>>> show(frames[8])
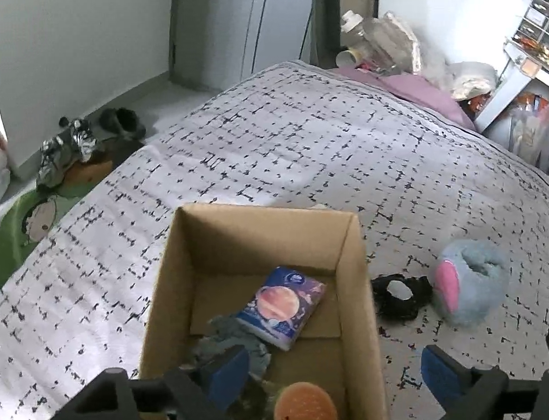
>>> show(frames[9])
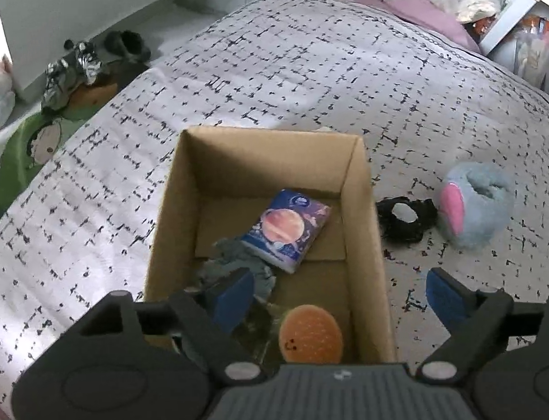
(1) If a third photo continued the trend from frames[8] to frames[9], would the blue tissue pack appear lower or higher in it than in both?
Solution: Higher
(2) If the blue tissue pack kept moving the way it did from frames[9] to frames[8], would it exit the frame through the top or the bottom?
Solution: The bottom
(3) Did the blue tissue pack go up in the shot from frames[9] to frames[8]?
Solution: No
